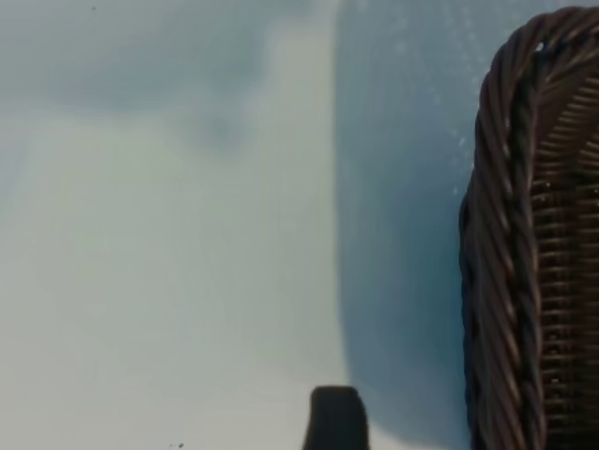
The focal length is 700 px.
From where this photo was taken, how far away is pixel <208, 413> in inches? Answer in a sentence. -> Looking through the camera, pixel <208, 413> is about 9.6 inches away.
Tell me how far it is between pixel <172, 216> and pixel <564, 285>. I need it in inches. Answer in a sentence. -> Pixel <172, 216> and pixel <564, 285> sit about 5.7 inches from each other.
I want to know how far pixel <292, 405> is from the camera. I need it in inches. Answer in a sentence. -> From the lens, pixel <292, 405> is about 9.8 inches away.
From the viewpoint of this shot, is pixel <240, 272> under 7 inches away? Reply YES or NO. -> NO
